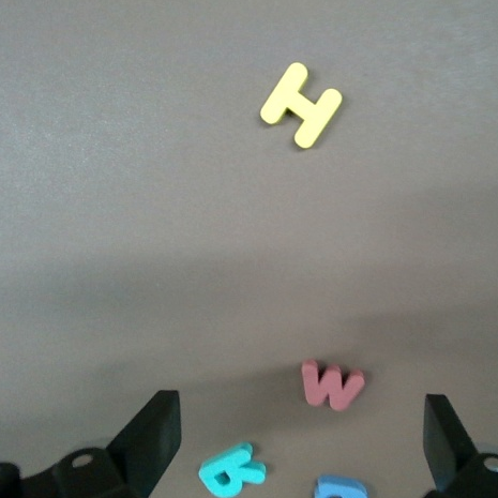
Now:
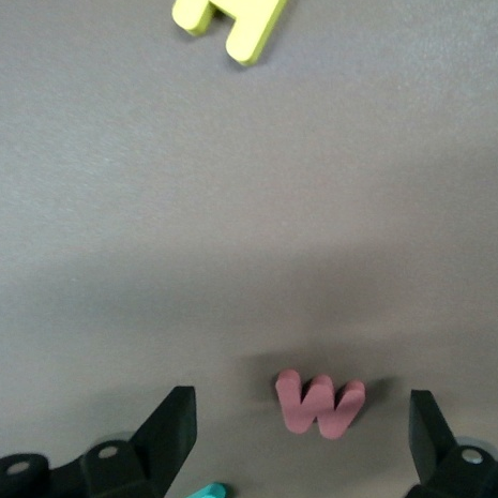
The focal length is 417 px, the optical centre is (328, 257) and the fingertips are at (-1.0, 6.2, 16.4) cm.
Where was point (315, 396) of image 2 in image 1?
[328, 380]
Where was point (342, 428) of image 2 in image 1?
[347, 403]
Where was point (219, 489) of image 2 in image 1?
[248, 446]
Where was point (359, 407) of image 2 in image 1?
[360, 388]
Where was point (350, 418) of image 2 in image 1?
[354, 396]
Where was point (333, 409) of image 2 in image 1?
[341, 389]
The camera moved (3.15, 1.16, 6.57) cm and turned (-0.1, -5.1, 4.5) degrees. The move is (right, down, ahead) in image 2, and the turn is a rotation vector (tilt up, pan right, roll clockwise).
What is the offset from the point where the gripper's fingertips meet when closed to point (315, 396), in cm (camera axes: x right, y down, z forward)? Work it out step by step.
Match in image 1: (328, 380)
Lens distortion: small
With the camera's turn undone = (328, 380) rotated by (0.1, 5.1, -4.5) degrees = (375, 378)
Disparity in x = 375 - 315 = 60 px
Pixels from centre = 375 - 328 = 47 px
Depth = (focal length · move right - pixels from centre · move ahead) / disparity = (417 · 3.15 - 47 · 6.57) / 60 = (1313.55 - 308.79) / 60 = 1004.76 / 60 = 16.7 cm
Right of the camera = (x - centre x) · depth / focal length = (315 - 328) · 16.7 / 417 = -0.5 cm
Down from the camera = (y - centre y) · depth / focal length = (396 - 257) · 16.7 / 417 = 5.6 cm
From the fingertips = (right, down, depth) - fingertips = (-0.5, 5.6, 16.7) - (-1.0, 6.2, 16.4) = (0.5, -0.6, 0.3) cm
Between the fingers? yes
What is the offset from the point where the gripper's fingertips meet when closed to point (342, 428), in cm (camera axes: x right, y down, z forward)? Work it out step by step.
Match in image 1: (347, 403)
Lens distortion: small
With the camera's turn undone = (347, 403) rotated by (0.1, 5.1, -4.5) degrees = (396, 400)
Disparity in x = 396 - 342 = 54 px
Pixels from centre = 396 - 328 = 68 px
Depth = (focal length · move right - pixels from centre · move ahead) / disparity = (417 · 3.15 - 68 · 6.57) / 54 = (1313.55 - 446.76) / 54 = 866.79 / 54 = 16.1 cm
Right of the camera = (x - centre x) · depth / focal length = (342 - 328) · 16.1 / 417 = 0.5 cm
Down from the camera = (y - centre y) · depth / focal length = (428 - 257) · 16.1 / 417 = 6.6 cm
From the fingertips = (right, down, depth) - fingertips = (0.5, 6.6, 16.1) - (-1.0, 6.2, 16.4) = (1.5, 0.4, -0.3) cm
Between the fingers? yes
